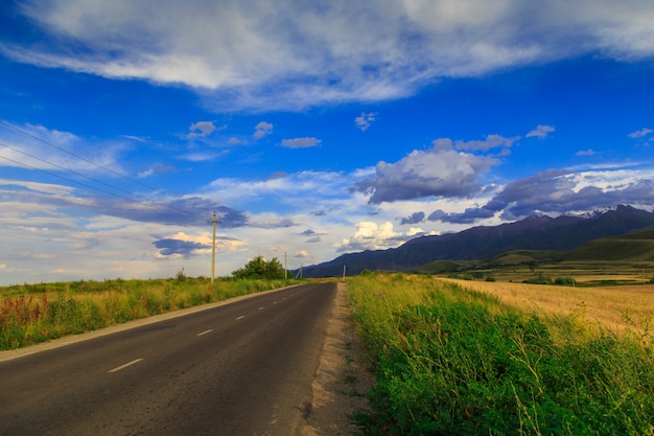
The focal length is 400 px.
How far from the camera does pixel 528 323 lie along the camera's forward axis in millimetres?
7504

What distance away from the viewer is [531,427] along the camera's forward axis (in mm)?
3262

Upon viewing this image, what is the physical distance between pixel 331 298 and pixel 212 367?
2498 centimetres

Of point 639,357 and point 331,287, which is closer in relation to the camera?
point 639,357

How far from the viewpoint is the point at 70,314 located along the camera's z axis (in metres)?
16.3

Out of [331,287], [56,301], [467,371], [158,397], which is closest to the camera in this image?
[467,371]

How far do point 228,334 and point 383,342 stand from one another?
22.1 feet

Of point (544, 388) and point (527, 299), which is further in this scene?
point (527, 299)

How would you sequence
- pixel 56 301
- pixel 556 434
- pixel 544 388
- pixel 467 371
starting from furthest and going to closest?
1. pixel 56 301
2. pixel 467 371
3. pixel 544 388
4. pixel 556 434

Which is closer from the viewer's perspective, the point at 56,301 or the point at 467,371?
the point at 467,371

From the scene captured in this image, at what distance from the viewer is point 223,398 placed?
6.38 metres

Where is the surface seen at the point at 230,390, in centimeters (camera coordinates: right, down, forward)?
(-165, 295, 685)

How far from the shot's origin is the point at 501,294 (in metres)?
27.5

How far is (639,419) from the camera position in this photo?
3236 millimetres

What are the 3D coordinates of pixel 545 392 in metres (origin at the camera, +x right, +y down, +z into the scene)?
(2.43, 1.93, 4.43)

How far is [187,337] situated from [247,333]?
195 centimetres

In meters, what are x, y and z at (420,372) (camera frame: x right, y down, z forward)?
(1.25, 2.07, 5.36)

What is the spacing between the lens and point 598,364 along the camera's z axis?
5.00 m

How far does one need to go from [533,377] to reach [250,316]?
52.4 feet

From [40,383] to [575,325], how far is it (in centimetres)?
1005

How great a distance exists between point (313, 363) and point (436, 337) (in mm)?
3079

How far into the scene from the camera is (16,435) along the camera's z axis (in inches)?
193

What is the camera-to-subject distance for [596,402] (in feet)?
12.1
